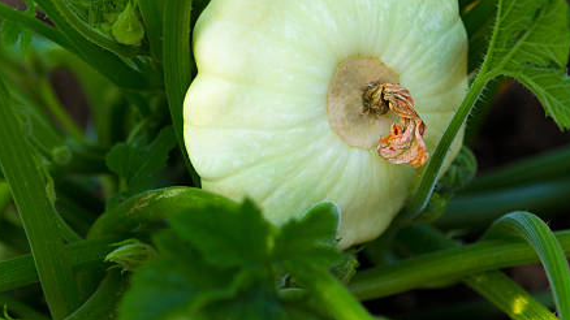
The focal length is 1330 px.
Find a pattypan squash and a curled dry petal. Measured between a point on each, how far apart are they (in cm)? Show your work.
Pattypan squash: at (327, 73), depth ≈ 53.5 cm
Curled dry petal: at (402, 130), depth ≈ 53.1 cm
Offset across the image ≈ 3.8 cm
Depth offset = 53.5 − 53.1 = 0.4 cm
Straight-line distance = √(offset across the image² + depth offset²) = √(3.8² + 0.4²) = 3.8 cm
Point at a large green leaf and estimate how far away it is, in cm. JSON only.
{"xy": [530, 14], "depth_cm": 49.6}
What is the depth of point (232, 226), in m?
0.440
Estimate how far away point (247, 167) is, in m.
0.528
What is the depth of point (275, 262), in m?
0.449
